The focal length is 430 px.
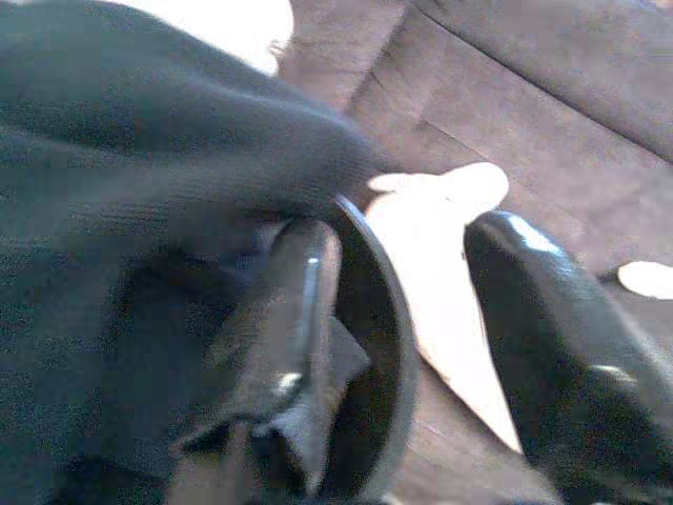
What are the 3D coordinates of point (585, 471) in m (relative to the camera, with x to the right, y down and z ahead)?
(0.035, 0.032, 0.060)

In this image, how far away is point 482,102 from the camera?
2.506 feet

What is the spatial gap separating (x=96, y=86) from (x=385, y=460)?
180 millimetres

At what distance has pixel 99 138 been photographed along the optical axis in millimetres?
81

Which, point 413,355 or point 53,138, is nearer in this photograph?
point 53,138

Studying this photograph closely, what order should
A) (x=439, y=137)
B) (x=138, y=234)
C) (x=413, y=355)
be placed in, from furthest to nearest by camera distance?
1. (x=439, y=137)
2. (x=413, y=355)
3. (x=138, y=234)

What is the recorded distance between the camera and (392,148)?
75.6cm

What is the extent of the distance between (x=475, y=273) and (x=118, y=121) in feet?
0.258

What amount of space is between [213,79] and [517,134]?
2.539 ft

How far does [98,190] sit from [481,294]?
3.03 inches

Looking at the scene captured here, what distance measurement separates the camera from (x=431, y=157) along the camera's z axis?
758 millimetres

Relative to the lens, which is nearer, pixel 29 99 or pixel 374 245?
pixel 29 99

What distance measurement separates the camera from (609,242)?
79.4cm

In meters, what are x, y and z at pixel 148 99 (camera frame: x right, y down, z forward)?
(-0.037, -0.029, 0.083)

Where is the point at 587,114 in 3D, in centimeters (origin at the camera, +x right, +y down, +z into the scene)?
(45.6, -24.4, 77.4)

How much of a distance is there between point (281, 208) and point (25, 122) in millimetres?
51

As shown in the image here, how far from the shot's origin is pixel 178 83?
0.086m

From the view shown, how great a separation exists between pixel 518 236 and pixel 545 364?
24mm

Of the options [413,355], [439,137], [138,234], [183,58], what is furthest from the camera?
[439,137]

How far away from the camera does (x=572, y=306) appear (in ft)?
0.200

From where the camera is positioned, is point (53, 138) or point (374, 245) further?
point (374, 245)

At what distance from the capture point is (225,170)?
82mm

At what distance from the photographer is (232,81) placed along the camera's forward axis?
9.9 cm
